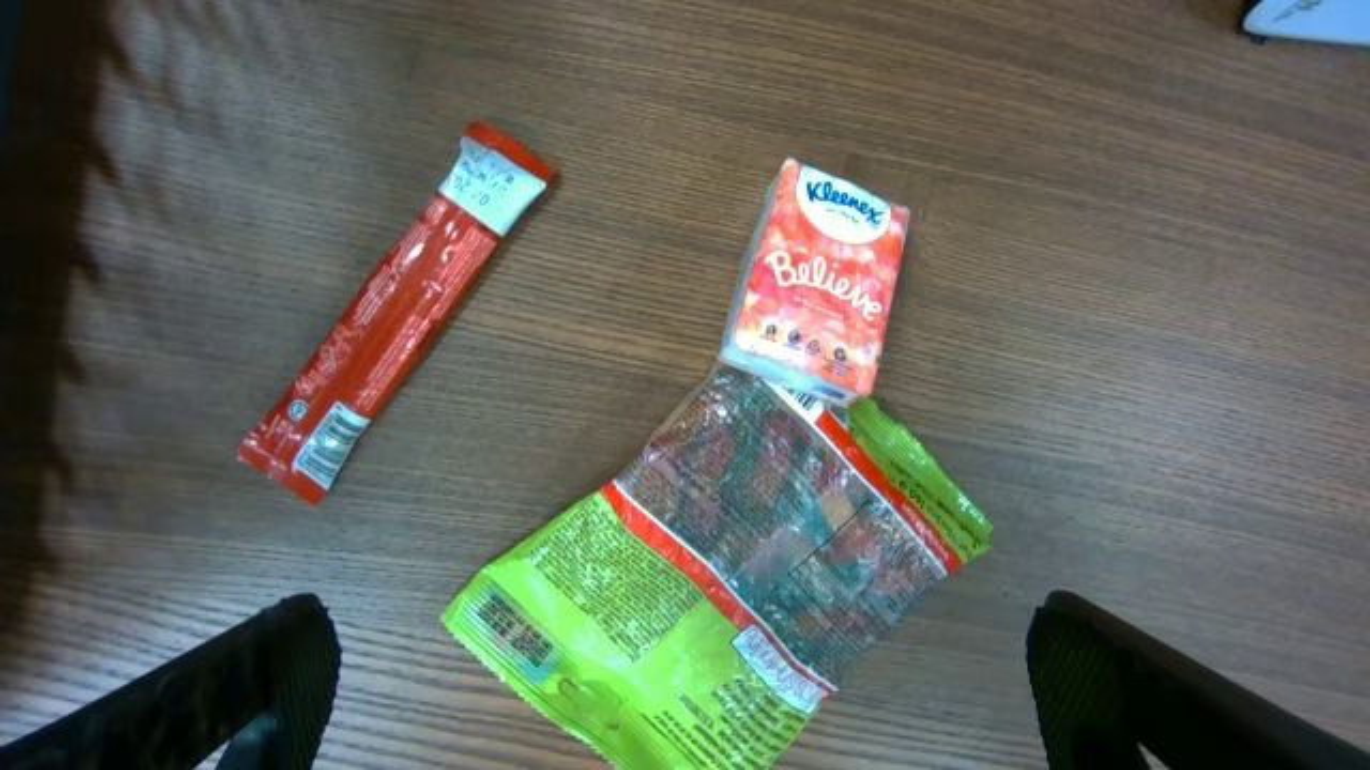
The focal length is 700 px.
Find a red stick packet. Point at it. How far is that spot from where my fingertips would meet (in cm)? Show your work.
Where the fingertips would meet: at (681, 633), depth ≈ 9.5 cm
Red stick packet: at (296, 445), depth ≈ 25.1 cm
Forward = object depth − fingertip depth = 25.1 − 9.5 = 15.6 cm
Right of the fingertips ≈ -14.1 cm
Down from the fingertips ≈ -1.2 cm
Straight-line distance = √(forward² + right² + down²) = √(15.6² + (-14.1)² + (-1.2)²) = 21.1 cm
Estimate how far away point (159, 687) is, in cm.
6.7
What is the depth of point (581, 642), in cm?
26.5
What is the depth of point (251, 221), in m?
0.248
